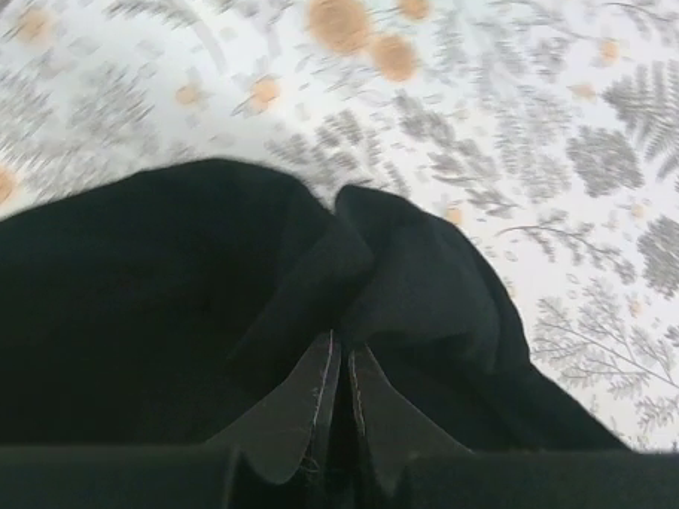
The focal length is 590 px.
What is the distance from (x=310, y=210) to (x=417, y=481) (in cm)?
26.4

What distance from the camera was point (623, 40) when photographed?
0.44m

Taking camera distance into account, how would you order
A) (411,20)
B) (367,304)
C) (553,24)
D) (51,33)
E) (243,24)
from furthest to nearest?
(553,24), (411,20), (243,24), (51,33), (367,304)

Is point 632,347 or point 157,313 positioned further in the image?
point 632,347

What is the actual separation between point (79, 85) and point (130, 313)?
0.382 ft

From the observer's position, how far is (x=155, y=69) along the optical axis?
30.7 cm

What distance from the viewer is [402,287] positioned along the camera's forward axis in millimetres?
260

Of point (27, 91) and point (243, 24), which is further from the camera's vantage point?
point (243, 24)

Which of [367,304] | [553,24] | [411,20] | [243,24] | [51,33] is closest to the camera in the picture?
[367,304]

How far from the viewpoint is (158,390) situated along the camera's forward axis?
0.893ft

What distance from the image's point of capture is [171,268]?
282 millimetres

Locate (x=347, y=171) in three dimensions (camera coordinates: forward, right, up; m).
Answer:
(0.345, 0.005, 0.048)

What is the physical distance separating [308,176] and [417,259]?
0.317 feet

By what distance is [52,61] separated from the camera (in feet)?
0.95

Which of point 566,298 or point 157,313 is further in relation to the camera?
point 566,298

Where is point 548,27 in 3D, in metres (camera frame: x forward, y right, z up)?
(0.414, 0.148, 0.160)

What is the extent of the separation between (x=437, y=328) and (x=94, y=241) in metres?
0.16

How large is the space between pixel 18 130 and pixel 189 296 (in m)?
0.11

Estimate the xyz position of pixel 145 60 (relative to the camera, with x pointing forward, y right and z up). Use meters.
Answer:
(0.306, -0.100, 0.100)

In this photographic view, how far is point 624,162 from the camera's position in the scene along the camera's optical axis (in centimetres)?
43.3

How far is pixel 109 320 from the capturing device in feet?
0.89

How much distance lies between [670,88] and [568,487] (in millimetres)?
516

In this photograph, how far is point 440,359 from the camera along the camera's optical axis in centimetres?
26.9
